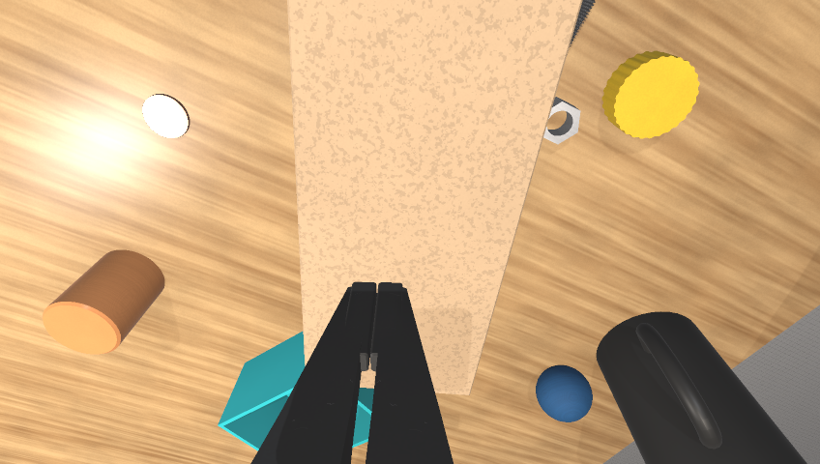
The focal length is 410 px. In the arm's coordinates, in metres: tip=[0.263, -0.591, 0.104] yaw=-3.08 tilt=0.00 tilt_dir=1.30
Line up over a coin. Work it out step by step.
Coin: at (165, 115)
Where the gripper would land: (385, 218)
Error right in the image ≈ -0.119 m
Error up in the image ≈ 0.023 m
Image right, in the arm's axes = (cos(yaw), sin(yaw)) = (cos(-3.08), sin(-3.08)) = (-0.998, -0.062)
Image up, in the arm's axes = (-sin(yaw), cos(yaw)) = (0.062, -0.998)
Move = error right · image right + error up · image up = -0.119 · (-0.998, -0.062) + 0.023 · (0.062, -0.998) = (0.120, -0.016) m
New position = tip + move = (0.263, -0.591) + (0.120, -0.016) = (0.383, -0.607) m
Length of the move = √(0.120² + (-0.016)²) = 0.121 m
Already lined up (within 0.02 m)? 0.121 ≥ 0.02, so no
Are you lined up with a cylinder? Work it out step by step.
Cylinder: at (104, 303)
Where the gripper would land: (385, 218)
Error right in the image ≈ -0.159 m
Error up in the image ≈ -0.070 m
Image right, in the arm's axes = (cos(yaw), sin(yaw)) = (cos(-3.08), sin(-3.08)) = (-0.998, -0.062)
Image up, in the arm's axes = (-sin(yaw), cos(yaw)) = (0.062, -0.998)
Move = error right · image right + error up · image up = -0.159 · (-0.998, -0.062) + (-0.070) · (0.062, -0.998) = (0.154, 0.080) m
New position = tip + move = (0.263, -0.591) + (0.154, 0.080) = (0.417, -0.511) m
Length of the move = √(0.154² + 0.080²) = 0.174 m
Lined up (within 0.02 m)? 0.174 ≥ 0.02, so no
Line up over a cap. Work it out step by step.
Cap: at (650, 94)
Where the gripper would land: (385, 218)
Error right in the image ≈ 0.124 m
Error up in the image ≈ 0.042 m
Image right, in the arm's axes = (cos(yaw), sin(yaw)) = (cos(-3.08), sin(-3.08)) = (-0.998, -0.062)
Image up, in the arm's axes = (-sin(yaw), cos(yaw)) = (0.062, -0.998)
Move = error right · image right + error up · image up = 0.124 · (-0.998, -0.062) + 0.042 · (0.062, -0.998) = (-0.121, -0.050) m
New position = tip + move = (0.263, -0.591) + (-0.121, -0.050) = (0.142, -0.641) m
Length of the move = √((-0.121)² + (-0.050)²) = 0.131 m
Already lined up (within 0.02 m)? 0.131 ≥ 0.02, so no
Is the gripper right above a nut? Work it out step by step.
Nut: at (567, 126)
Where the gripper would land: (385, 218)
Error right in the image ≈ 0.092 m
Error up in the image ≈ 0.022 m
Image right, in the arm's axes = (cos(yaw), sin(yaw)) = (cos(-3.08), sin(-3.08)) = (-0.998, -0.062)
Image up, in the arm's axes = (-sin(yaw), cos(yaw)) = (0.062, -0.998)
Move = error right · image right + error up · image up = 0.092 · (-0.998, -0.062) + 0.022 · (0.062, -0.998) = (-0.090, -0.028) m
New position = tip + move = (0.263, -0.591) + (-0.090, -0.028) = (0.173, -0.619) m
Length of the move = √((-0.090)² + (-0.028)²) = 0.094 m
Lined up (within 0.02 m)? 0.094 ≥ 0.02, so no
